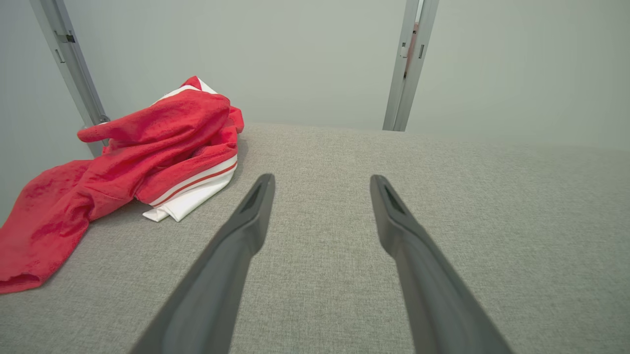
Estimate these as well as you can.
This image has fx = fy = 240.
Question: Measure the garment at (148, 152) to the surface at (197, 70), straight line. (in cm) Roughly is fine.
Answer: 58 centimetres

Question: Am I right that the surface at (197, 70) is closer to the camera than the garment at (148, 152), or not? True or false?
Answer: false

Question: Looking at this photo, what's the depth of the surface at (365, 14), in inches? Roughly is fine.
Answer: 24 inches

